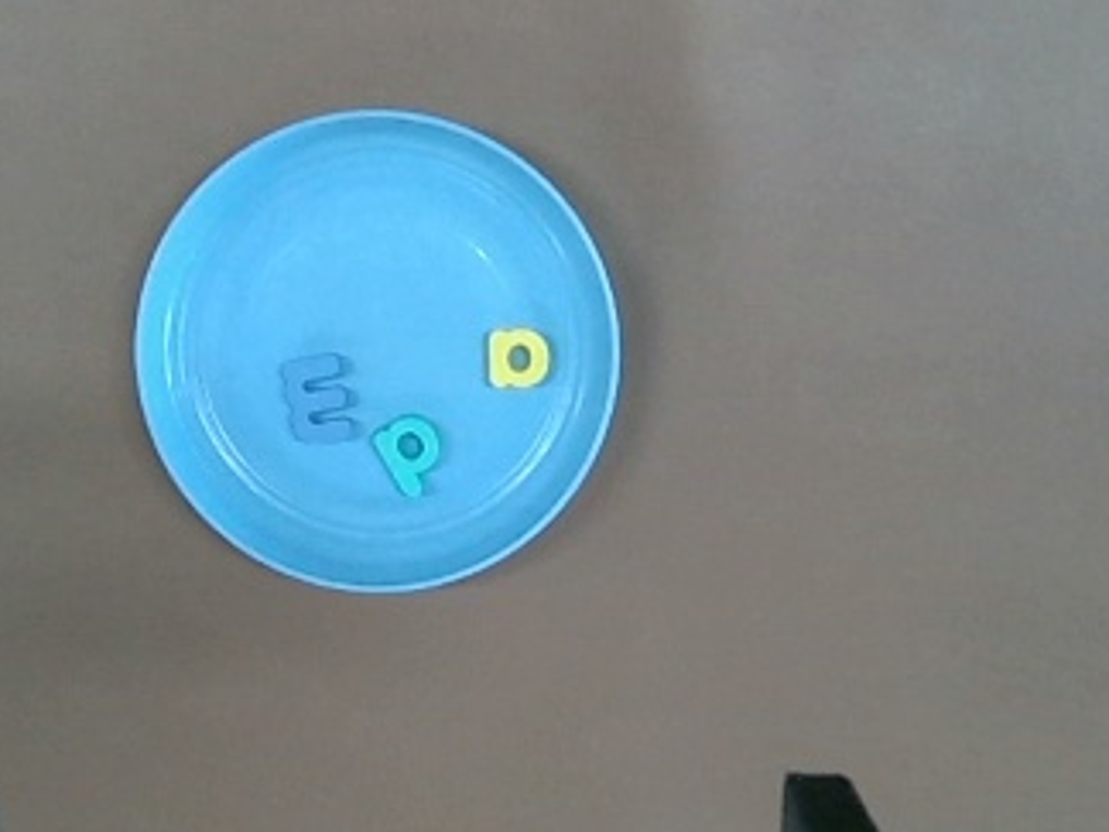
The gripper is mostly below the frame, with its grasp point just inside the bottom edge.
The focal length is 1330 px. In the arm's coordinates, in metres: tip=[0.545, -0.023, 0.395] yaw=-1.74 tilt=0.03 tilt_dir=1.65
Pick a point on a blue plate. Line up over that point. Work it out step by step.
Blue plate: pixel (374, 323)
Where the gripper would land: (481, 362)
Error right in the picture ≈ -0.044 m
Error up in the picture ≈ 0.018 m
Picture right, in the arm's axes = (cos(yaw), sin(yaw)) = (cos(-1.74), sin(-1.74)) = (-0.168, -0.986)
Picture up, in the arm's axes = (-sin(yaw), cos(yaw)) = (0.986, -0.168)
Move = error right * picture right + error up * picture up = -0.044 * (-0.168, -0.986) + 0.018 * (0.986, -0.168) = (0.025, 0.040) m
New position = tip + move = (0.545, -0.023) + (0.025, 0.040) = (0.570, 0.017) m
Length of the move = sqrt(0.025^2 + 0.040^2) = 0.047 m
Lined up before the move (within 0.02 m)? 0.047 >= 0.02, so no
